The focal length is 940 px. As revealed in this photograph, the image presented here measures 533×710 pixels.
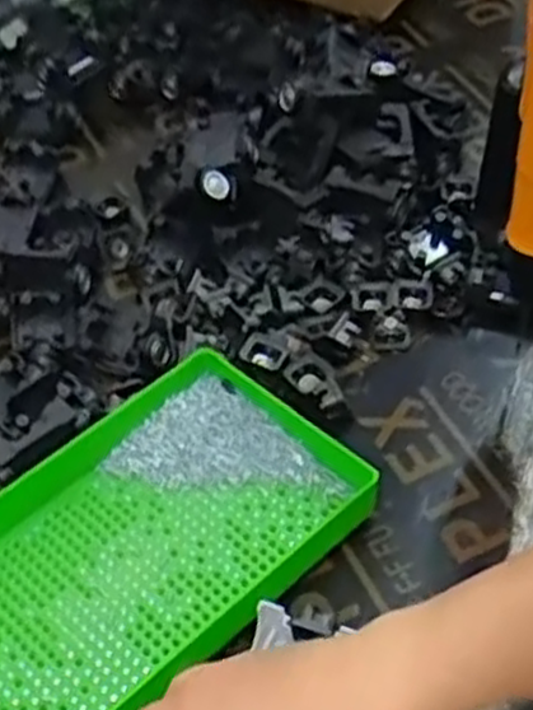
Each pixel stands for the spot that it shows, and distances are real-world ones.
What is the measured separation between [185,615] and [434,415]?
20.2 centimetres

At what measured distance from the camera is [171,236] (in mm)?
706

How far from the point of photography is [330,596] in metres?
0.51

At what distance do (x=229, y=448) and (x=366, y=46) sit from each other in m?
0.38

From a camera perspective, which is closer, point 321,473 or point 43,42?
point 321,473

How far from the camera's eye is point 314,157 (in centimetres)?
72.6

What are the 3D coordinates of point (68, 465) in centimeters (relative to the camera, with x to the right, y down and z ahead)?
(-11.5, 6.6, 55.8)

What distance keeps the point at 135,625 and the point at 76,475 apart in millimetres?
107

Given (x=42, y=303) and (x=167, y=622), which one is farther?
(x=42, y=303)

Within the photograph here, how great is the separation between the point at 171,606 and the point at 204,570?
0.090 feet

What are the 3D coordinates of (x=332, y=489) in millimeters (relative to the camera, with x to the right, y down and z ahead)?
(38, 78, 537)

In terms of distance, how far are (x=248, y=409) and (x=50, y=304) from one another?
172mm

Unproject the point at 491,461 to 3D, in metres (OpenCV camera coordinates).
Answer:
(0.136, 0.064, 0.559)

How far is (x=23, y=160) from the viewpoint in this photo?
761mm

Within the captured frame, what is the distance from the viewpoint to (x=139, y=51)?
855 millimetres

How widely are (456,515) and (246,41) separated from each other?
460 millimetres

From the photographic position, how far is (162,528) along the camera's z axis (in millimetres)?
532

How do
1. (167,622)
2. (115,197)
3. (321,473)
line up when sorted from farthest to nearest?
(115,197) → (321,473) → (167,622)

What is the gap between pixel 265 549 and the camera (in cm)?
51.7

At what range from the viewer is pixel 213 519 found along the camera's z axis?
53.3cm

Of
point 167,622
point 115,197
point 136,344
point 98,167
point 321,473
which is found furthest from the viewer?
point 98,167

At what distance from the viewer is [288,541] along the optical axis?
0.52 meters
